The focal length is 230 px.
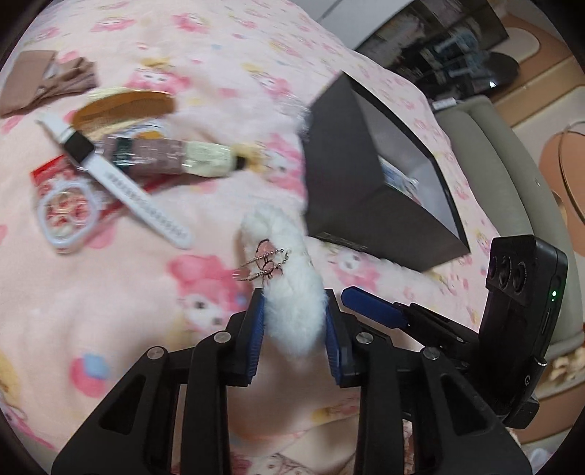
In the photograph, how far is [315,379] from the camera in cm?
15.4

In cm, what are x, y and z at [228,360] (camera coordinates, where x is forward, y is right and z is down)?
(7.1, -2.2, 4.3)

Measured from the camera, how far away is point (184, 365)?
65 mm

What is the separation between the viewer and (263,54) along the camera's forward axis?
1.090ft

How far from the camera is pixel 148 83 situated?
0.179 metres

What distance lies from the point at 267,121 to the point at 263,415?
1.023 feet

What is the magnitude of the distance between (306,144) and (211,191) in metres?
0.166

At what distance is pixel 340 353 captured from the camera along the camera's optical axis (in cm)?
7.2

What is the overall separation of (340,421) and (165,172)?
12.04 inches

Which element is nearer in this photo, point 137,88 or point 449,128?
point 137,88

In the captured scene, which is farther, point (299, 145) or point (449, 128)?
point (449, 128)

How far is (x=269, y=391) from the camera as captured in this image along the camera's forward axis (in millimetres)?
134

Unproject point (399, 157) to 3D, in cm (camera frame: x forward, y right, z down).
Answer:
(42.2, 23.2, -17.4)

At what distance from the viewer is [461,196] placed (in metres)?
0.608

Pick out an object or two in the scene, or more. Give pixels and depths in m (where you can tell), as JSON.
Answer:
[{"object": "pink cartoon-print blanket", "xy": [128, 292], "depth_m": 0.120}, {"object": "bead chain", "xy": [264, 256]}, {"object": "white fluffy pompom keychain", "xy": [289, 289], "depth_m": 0.110}]

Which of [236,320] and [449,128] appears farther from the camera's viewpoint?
[449,128]

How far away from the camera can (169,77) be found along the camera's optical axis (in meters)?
0.197

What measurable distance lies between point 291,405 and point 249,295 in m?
0.096
